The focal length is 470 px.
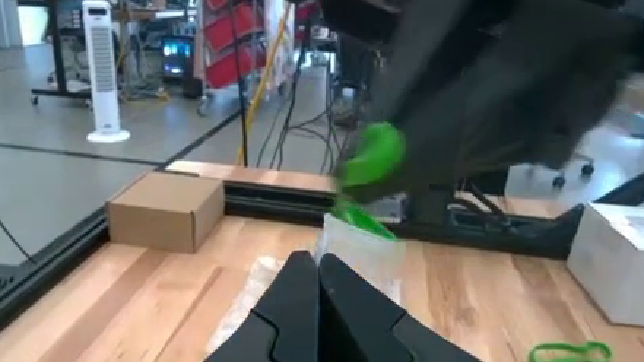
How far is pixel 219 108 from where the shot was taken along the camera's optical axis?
4009mm

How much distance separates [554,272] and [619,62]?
45.9 centimetres

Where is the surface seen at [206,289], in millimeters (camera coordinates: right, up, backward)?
(-114, -107, -454)

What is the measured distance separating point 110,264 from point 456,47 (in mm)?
440

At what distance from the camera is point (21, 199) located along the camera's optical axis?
7.306 feet

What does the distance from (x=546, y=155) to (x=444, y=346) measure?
0.389 ft

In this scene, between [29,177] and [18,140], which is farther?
[18,140]

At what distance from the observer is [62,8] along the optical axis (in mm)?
3490

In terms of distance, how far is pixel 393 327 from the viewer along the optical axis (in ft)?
0.231

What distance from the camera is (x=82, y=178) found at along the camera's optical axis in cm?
252.7

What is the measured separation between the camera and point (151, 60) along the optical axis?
4.538 meters

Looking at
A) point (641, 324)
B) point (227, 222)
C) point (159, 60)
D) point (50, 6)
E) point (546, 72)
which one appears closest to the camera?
point (546, 72)

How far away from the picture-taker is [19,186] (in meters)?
2.355

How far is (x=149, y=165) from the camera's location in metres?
2.777

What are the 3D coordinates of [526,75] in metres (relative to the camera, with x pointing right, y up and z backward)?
(0.057, 0.030, -0.141)

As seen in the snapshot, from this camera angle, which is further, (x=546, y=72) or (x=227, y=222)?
(x=227, y=222)

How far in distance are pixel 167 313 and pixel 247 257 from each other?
0.402 ft

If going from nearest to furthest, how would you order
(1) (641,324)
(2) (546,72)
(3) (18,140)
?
(2) (546,72) → (1) (641,324) → (3) (18,140)

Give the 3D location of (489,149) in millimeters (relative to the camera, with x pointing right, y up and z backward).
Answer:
(52, 10, -155)

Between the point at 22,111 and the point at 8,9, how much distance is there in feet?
5.954

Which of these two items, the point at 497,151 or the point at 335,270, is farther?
the point at 497,151

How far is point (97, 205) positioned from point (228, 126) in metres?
1.581

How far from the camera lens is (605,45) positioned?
135mm
